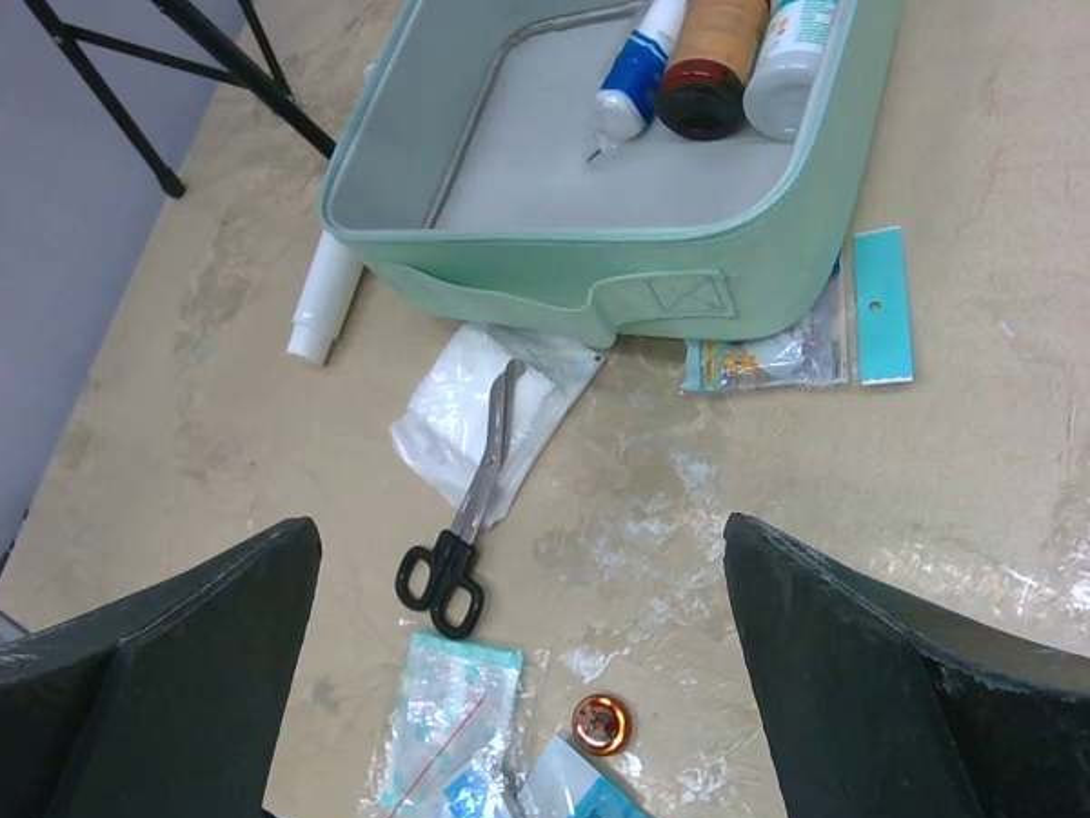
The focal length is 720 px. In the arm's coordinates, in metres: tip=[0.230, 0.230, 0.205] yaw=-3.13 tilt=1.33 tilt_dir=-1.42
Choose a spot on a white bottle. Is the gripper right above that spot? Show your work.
White bottle: pixel (776, 95)
Where the gripper would land: (752, 646)
Gap right in the picture ≈ 0.056 m
Gap up in the picture ≈ 0.231 m
Picture right, in the arm's axes = (cos(yaw), sin(yaw)) = (cos(-3.13), sin(-3.13)) = (-1.000, -0.012)
Picture up, in the arm's axes = (-sin(yaw), cos(yaw)) = (0.012, -1.000)
Move = gap right × picture right + gap up × picture up = 0.056 × (-1.000, -0.012) + 0.231 × (0.012, -1.000) = (-0.053, -0.232) m
Target = tip + move = (0.230, 0.230) + (-0.053, -0.232) = (0.177, -0.002) m
Distance to move = √((-0.053)² + (-0.232)²) = 0.238 m
Lined up (within 0.02 m)? 0.238 ≥ 0.02, so no
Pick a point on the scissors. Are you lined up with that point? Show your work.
Scissors: pixel (449, 558)
Where the gripper would land: (752, 646)
Gap right in the picture ≈ -0.146 m
Gap up in the picture ≈ 0.055 m
Picture right, in the arm's axes = (cos(yaw), sin(yaw)) = (cos(-3.13), sin(-3.13)) = (-1.000, -0.012)
Picture up, in the arm's axes = (-sin(yaw), cos(yaw)) = (0.012, -1.000)
Move = gap right × picture right + gap up × picture up = -0.146 × (-1.000, -0.012) + 0.055 × (0.012, -1.000) = (0.147, -0.053) m
Target = tip + move = (0.230, 0.230) + (0.147, -0.053) = (0.377, 0.177) m
Distance to move = √(0.147² + (-0.053)²) = 0.156 m
Lined up (within 0.02 m)? 0.156 ≥ 0.02, so no
